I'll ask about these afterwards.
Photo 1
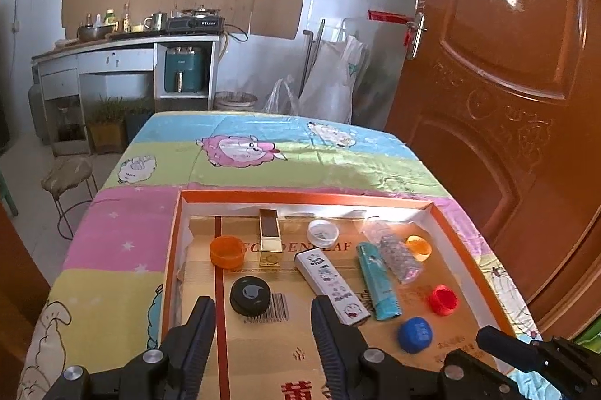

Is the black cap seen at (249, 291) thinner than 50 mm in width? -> yes
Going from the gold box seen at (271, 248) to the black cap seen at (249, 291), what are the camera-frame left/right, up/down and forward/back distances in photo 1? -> left 17 mm / down 29 mm / back 31 mm
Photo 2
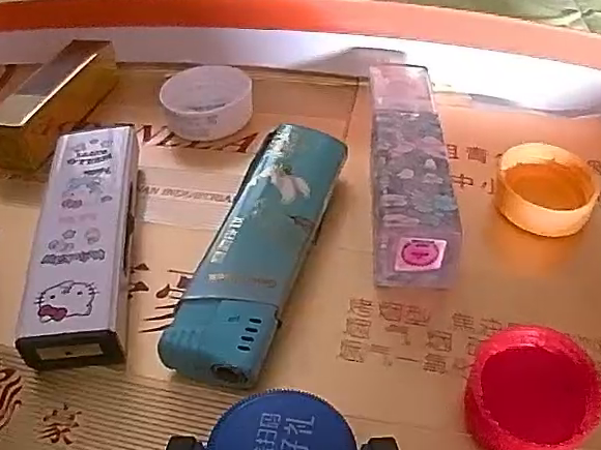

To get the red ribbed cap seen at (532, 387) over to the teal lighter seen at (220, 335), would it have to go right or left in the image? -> left
